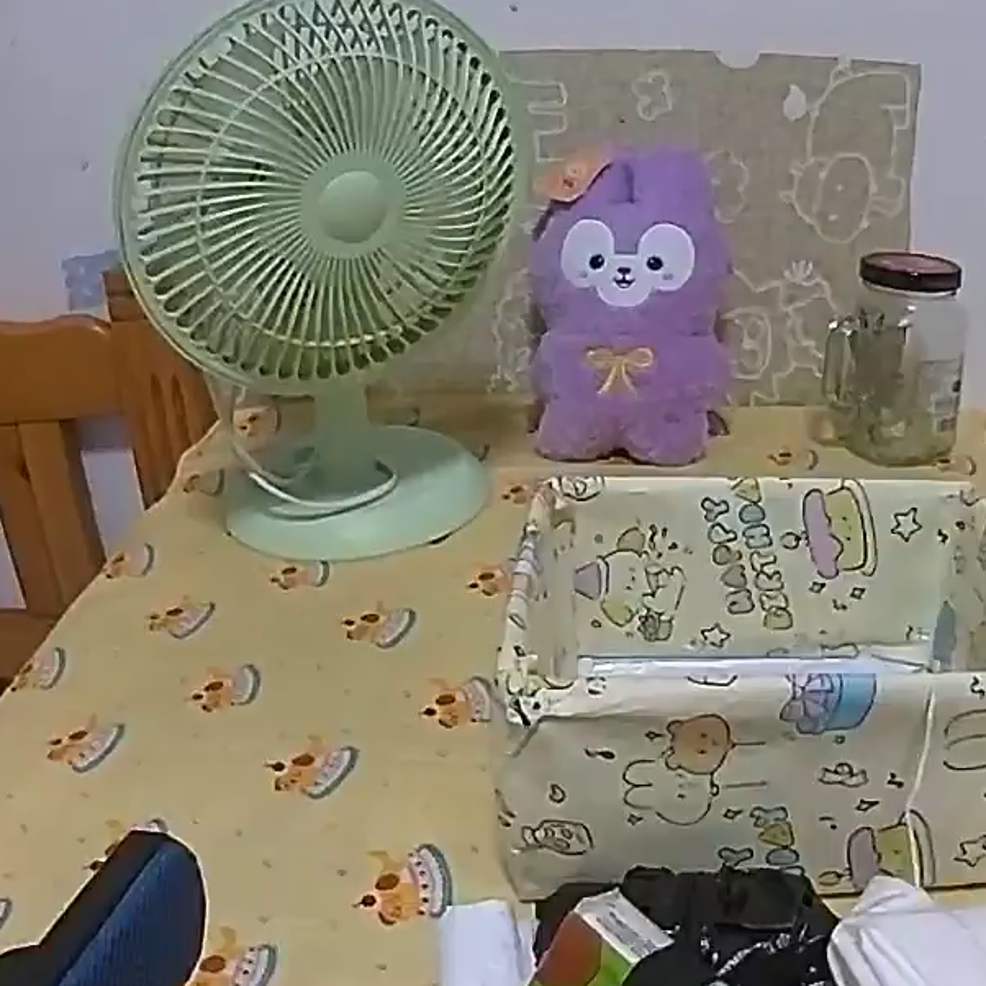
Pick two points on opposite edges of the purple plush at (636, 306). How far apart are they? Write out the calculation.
Actual span ≈ 12.5 cm
Edges: (539, 306), (719, 306)
Span in the image = 719 - 539 = 180 px
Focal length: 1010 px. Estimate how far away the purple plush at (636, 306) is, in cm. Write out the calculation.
Distance from the camera = focal length · actual span / span in the image = 1010 · 12.5 / 180 = 70.1 cm
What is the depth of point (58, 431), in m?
0.772
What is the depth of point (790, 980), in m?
0.274
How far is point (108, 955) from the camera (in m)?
0.083
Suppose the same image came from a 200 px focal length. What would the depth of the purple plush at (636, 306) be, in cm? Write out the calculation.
Distance from the camera = focal length · actual span / span in the image = 200 · 12.5 / 180 = 13.9 cm
